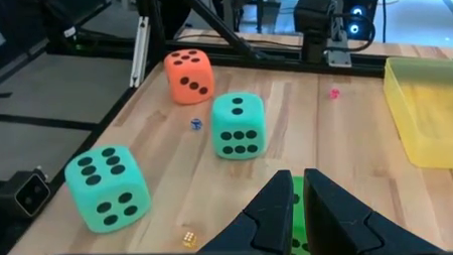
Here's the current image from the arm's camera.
gripper aperture needed for the orange-red die near 187,65? (in cm) No need to be exact. -> 8cm
So how far away from us is the orange-red die near 187,65 in this picture? (in cm) No need to be exact. -> 60cm
